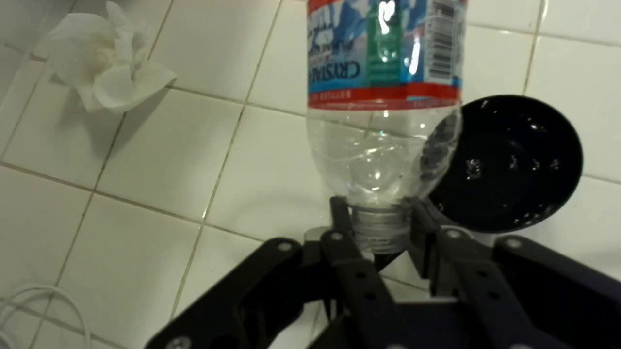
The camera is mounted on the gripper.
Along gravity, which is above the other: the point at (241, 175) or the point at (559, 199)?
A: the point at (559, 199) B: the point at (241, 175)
A

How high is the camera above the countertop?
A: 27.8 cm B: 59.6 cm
A

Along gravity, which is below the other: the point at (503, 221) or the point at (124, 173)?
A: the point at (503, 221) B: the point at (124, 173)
B

